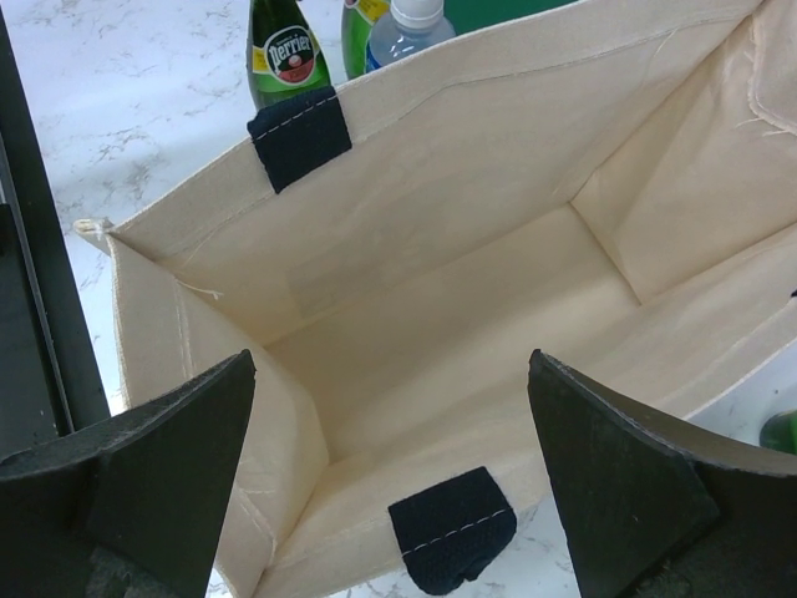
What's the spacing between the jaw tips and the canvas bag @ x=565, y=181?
~11.5 in

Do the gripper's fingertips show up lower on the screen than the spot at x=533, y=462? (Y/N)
N

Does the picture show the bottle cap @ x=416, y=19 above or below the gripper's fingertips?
above

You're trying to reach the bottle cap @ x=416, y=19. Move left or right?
right

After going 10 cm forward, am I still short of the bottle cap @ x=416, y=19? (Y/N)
Y

